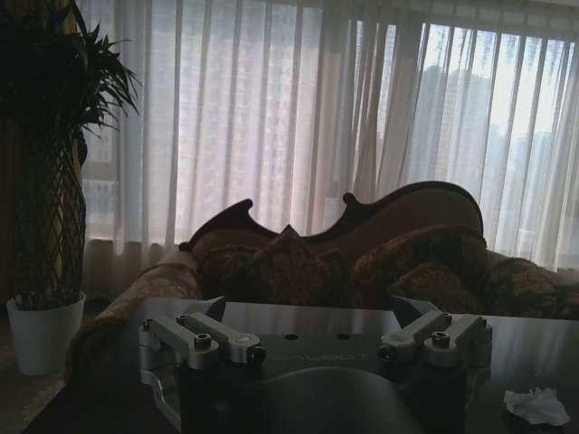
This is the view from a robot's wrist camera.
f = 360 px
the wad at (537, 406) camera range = 0.44 meters
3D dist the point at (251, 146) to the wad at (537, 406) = 2.26 meters
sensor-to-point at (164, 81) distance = 2.39 meters
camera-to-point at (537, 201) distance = 2.77 meters
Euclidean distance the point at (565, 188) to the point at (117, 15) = 3.49 meters
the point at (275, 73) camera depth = 2.44 meters
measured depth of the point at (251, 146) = 2.49 meters
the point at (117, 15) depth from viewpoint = 2.32 meters
